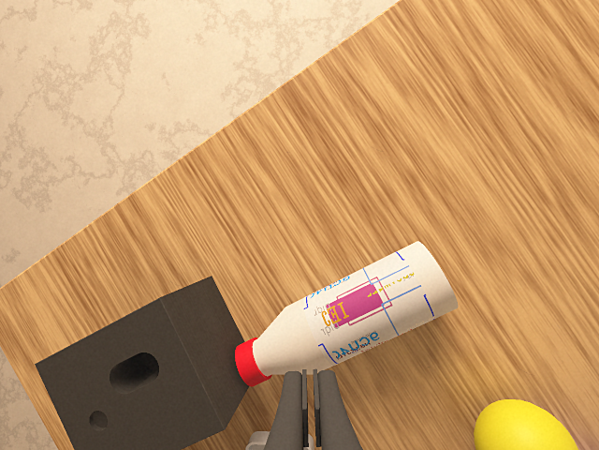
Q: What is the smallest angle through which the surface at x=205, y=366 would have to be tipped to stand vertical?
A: 0°.
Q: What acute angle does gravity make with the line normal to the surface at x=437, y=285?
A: 0°.
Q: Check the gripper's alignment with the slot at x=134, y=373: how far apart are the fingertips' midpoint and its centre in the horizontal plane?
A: 0.113 m.
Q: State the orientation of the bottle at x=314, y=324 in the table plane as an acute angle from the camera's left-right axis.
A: 28°.
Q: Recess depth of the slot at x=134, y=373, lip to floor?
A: 0.031 m.
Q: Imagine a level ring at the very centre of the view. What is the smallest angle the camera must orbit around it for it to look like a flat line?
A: 82°.
